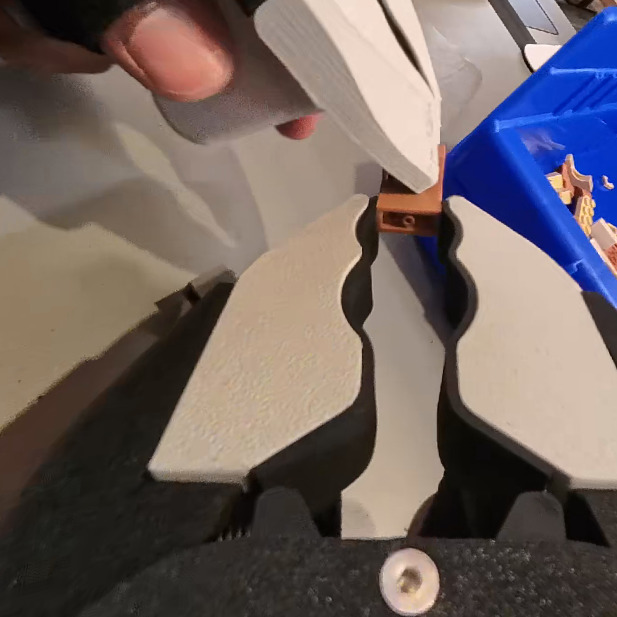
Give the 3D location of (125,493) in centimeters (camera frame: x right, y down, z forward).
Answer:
(-2.1, 2.2, 7.0)

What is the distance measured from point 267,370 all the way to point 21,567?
34 mm

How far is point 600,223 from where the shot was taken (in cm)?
25.6

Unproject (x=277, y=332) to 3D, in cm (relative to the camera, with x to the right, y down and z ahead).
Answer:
(-0.4, 0.3, 8.8)

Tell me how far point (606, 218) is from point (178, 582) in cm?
32.3

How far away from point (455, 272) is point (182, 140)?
0.144 m

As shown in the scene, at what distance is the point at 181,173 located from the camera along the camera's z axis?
19.7 centimetres

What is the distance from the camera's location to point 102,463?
2.92 inches

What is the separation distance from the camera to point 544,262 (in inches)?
3.72

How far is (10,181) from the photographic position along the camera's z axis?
169mm

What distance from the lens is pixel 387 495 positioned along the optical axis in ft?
0.599

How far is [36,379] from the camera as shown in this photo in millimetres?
153

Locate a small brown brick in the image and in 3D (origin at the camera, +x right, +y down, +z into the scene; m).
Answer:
[408, 216], at (0.026, -0.024, 0.122)

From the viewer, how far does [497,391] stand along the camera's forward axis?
2.88 inches
